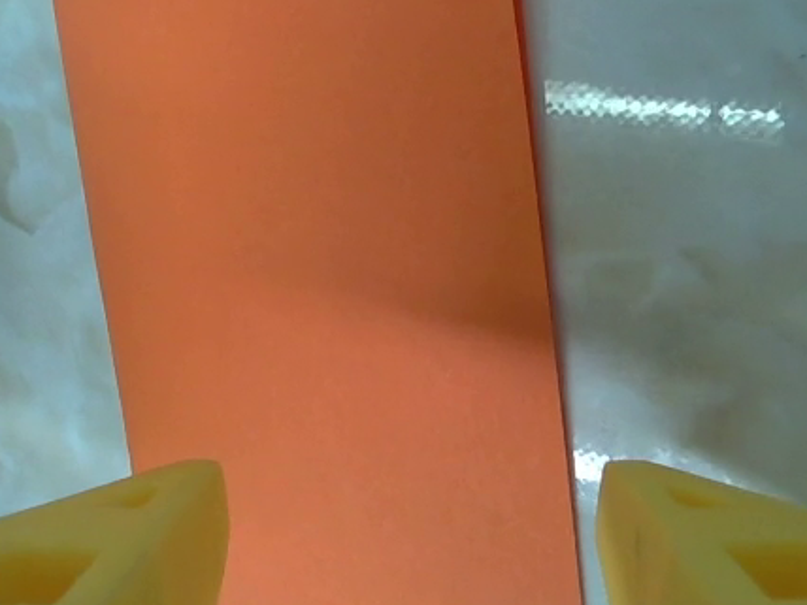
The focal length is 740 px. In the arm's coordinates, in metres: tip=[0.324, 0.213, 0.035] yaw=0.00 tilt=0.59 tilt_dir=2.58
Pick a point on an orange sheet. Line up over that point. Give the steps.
Orange sheet: pixel (285, 4)
Where the gripper would land: (493, 421)
Error right in the picture ≈ -0.035 m
Error up in the picture ≈ 0.065 m
Picture right, in the arm's axes = (cos(yaw), sin(yaw)) = (cos(0.00), sin(0.00)) = (1.000, 0.000)
Picture up, in the arm's axes = (-sin(yaw), cos(yaw)) = (0.000, 1.000)
Move = error right × picture right + error up × picture up = -0.035 × (1.000, 0.000) + 0.065 × (0.000, 1.000) = (-0.035, 0.065) m
Goal = tip + move = (0.324, 0.213) + (-0.035, 0.065) = (0.289, 0.278) m
Distance to move = √((-0.035)² + 0.065²) = 0.074 m
Already lined up (within 0.02 m)? 0.074 ≥ 0.02, so no
